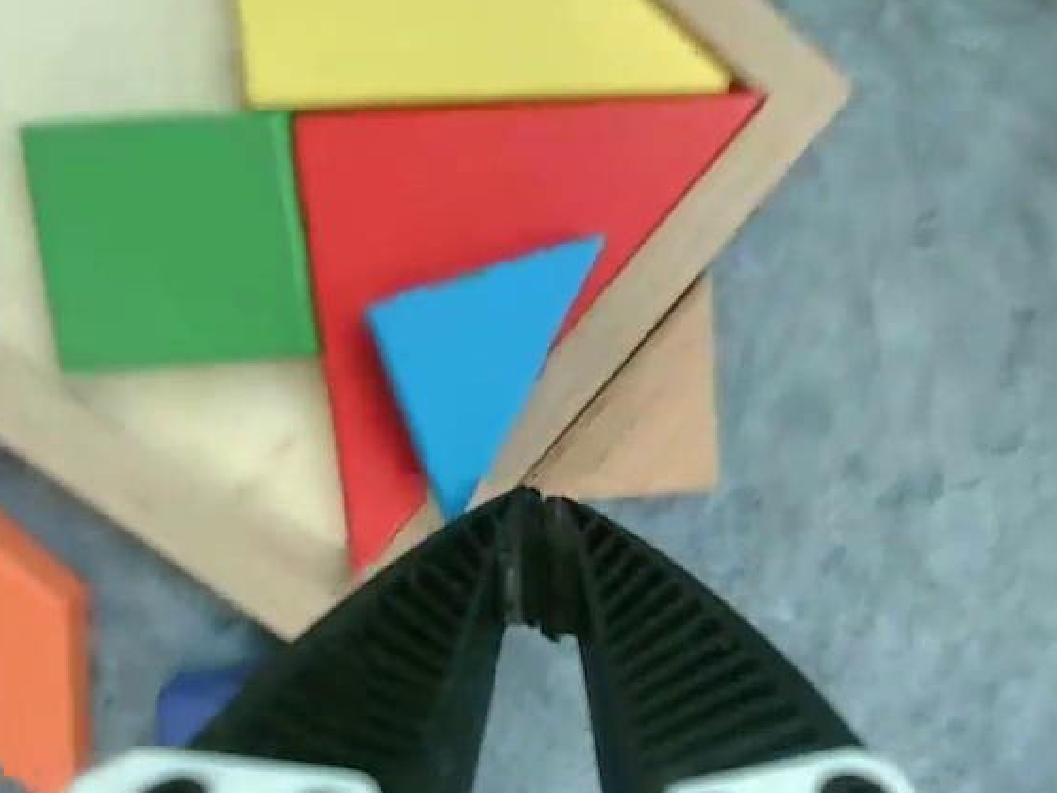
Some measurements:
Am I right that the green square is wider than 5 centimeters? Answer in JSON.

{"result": false}

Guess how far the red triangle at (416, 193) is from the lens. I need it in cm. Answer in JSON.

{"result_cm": 12.2}

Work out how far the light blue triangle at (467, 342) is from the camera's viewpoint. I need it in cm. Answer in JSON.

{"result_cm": 12.2}

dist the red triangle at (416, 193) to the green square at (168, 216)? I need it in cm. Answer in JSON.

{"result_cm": 3.3}

